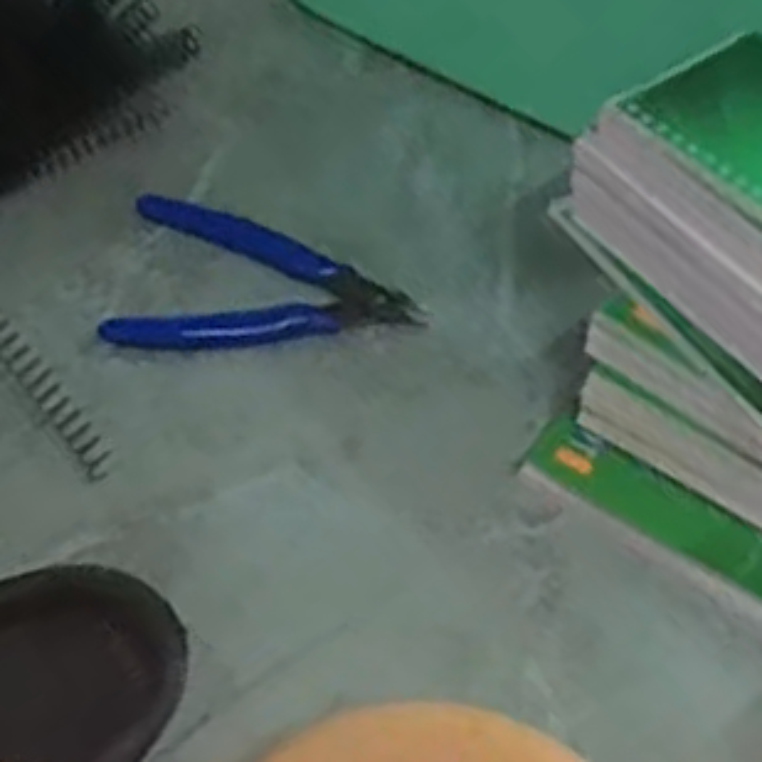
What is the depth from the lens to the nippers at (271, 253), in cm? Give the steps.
Edge pixels: (98, 334), (421, 322)
Physical size across the line of sight ~ 12.9 cm
Size in the image = sqrt((421 - 98)**2 + (334 - 322)**2) = 323 px
Focal length ~ 1440 px
Distance = focal length * physical size / size in the image = 1440 * 12.9 / 323 = 57.5 cm
